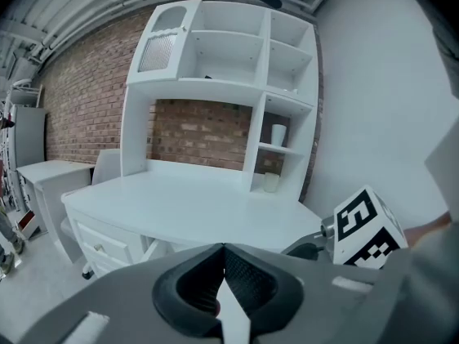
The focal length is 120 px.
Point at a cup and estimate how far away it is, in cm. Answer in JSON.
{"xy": [278, 135], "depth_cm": 62.2}
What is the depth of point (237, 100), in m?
0.648
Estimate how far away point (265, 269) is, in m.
0.064
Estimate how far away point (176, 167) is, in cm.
80.8
